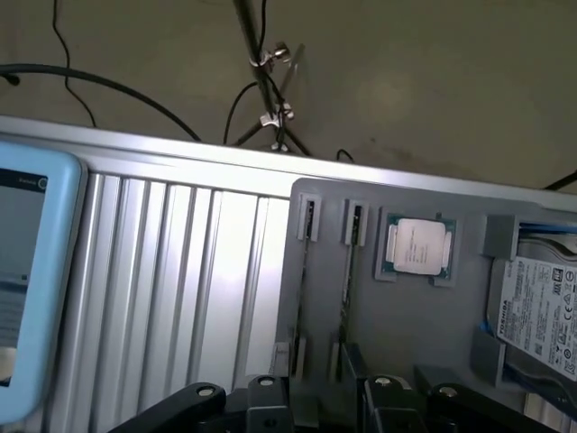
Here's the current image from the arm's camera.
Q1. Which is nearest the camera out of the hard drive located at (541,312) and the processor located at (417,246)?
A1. The hard drive

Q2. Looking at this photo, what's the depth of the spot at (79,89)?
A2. 114.7 centimeters

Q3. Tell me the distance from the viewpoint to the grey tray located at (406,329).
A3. 28.9 centimeters

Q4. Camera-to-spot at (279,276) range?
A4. 29.9 centimeters

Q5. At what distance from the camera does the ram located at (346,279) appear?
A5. 28.4 centimeters

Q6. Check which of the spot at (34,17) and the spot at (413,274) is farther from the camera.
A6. The spot at (34,17)

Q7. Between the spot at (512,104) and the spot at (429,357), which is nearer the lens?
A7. The spot at (429,357)

